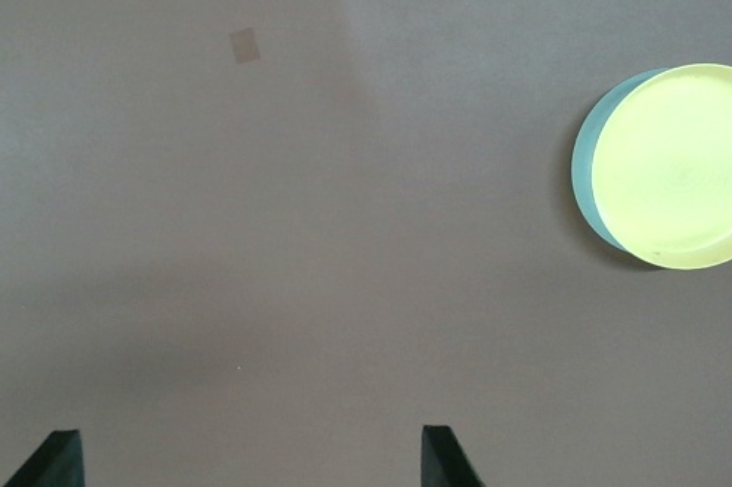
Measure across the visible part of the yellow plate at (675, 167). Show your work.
Physical size: about 18.6 cm
Edges: (675, 68), (675, 267)
Size in the image = 267 - 68 = 199 px
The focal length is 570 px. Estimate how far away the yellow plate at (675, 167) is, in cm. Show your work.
Depth = focal length * physical size / size in the image = 570 * 18.6 / 199 = 53.3 cm
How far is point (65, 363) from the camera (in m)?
0.590
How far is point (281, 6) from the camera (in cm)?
53.5
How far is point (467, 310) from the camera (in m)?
0.571
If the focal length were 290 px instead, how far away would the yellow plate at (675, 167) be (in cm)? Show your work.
Depth = focal length * physical size / size in the image = 290 * 18.6 / 199 = 27.1 cm
